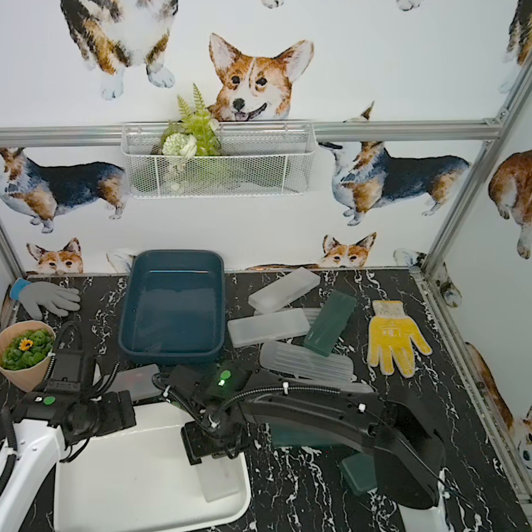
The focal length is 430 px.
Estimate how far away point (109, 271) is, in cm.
126.4
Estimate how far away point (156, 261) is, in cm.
117.7
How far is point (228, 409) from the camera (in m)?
0.59
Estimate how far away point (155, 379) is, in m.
0.70
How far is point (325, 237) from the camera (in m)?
1.21
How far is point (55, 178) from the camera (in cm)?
104.4
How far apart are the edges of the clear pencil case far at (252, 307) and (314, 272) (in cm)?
22.2
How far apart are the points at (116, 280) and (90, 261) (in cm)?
10.8
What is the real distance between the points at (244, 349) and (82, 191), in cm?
56.7
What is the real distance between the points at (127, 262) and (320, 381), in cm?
63.4
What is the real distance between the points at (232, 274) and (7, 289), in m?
0.64
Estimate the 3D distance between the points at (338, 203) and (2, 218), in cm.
87.3
